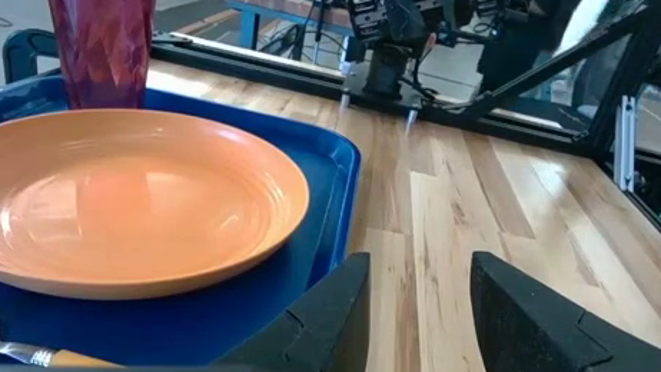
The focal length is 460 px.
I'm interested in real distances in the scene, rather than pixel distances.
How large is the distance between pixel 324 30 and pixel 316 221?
58.27 inches

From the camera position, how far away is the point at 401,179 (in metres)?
0.53

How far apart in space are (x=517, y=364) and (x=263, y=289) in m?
0.26

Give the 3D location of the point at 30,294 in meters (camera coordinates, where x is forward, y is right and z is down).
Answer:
(0.290, -0.174, 0.064)

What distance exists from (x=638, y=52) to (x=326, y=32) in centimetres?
128.2

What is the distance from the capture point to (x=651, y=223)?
542 mm

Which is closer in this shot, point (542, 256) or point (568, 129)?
point (542, 256)

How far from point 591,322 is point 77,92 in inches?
19.25

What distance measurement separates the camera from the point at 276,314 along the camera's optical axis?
0.31 m

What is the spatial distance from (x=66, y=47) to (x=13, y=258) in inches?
8.69

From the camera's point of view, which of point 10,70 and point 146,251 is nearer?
point 146,251

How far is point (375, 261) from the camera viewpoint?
1.243ft

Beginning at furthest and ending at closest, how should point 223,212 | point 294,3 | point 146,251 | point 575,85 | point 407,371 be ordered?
point 294,3 > point 575,85 > point 223,212 > point 146,251 > point 407,371

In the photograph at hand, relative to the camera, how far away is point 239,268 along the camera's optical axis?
28.7 cm

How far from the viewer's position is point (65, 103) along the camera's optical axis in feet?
1.72

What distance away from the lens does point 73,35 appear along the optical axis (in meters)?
0.42

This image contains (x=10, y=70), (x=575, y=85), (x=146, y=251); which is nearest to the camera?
(x=146, y=251)

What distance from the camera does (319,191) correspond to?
46.7 cm

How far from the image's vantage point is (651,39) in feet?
2.06

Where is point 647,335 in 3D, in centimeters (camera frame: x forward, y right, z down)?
(34.5, 25.8, 12.2)

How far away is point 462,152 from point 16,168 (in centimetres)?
50.0

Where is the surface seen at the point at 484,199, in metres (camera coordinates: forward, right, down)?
(0.519, 0.178, 0.016)

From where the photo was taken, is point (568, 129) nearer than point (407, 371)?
No
